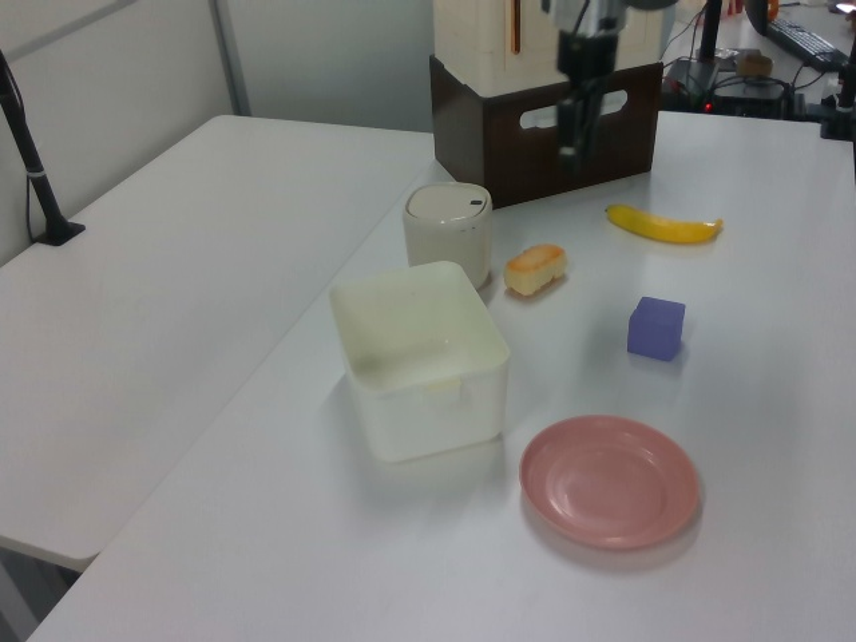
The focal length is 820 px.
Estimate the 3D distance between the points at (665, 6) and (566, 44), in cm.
16.5
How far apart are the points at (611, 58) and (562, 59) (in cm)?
6.0
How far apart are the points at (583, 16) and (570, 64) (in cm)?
6.3
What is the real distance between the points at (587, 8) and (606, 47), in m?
0.06
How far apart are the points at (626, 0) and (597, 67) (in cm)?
13.2
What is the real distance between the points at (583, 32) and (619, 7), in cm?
5.0
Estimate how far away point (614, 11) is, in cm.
96.1
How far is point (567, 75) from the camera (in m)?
1.02
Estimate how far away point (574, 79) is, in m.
1.01
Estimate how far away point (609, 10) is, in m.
0.96
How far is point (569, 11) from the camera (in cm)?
96.9
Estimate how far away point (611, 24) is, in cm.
96.0
